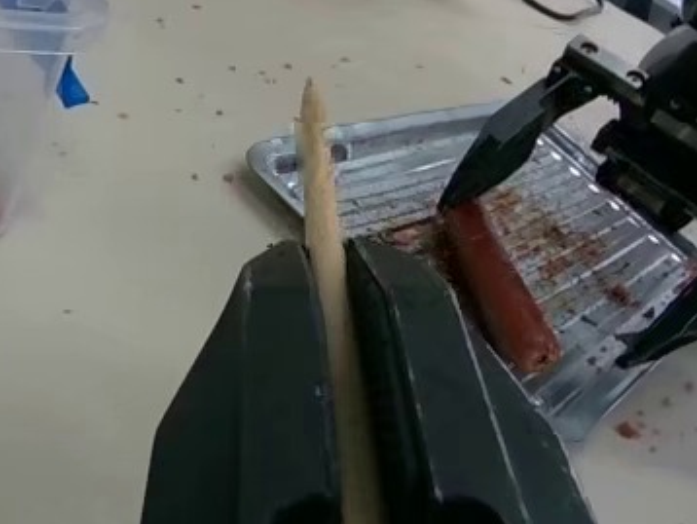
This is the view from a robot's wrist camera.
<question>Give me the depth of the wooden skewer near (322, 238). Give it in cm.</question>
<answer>9.8</answer>
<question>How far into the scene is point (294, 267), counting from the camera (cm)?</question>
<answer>8.2</answer>
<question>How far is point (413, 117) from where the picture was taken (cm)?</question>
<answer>34.4</answer>
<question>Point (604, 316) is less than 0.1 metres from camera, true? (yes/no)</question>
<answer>no</answer>
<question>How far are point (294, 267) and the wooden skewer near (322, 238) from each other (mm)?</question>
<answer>17</answer>
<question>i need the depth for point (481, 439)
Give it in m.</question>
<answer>0.066</answer>
